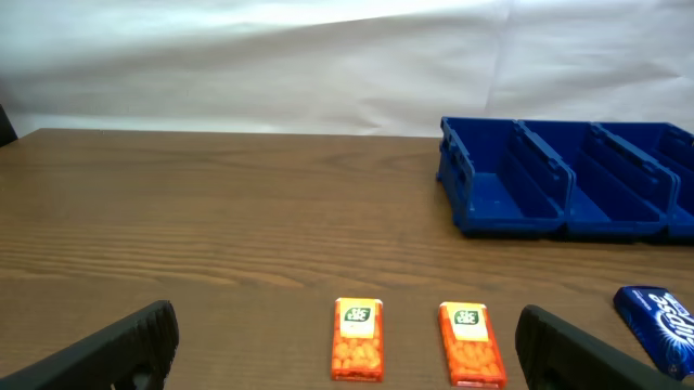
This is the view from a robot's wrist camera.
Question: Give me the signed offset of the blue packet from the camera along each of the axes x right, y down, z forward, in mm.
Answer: (237, 91, 261)

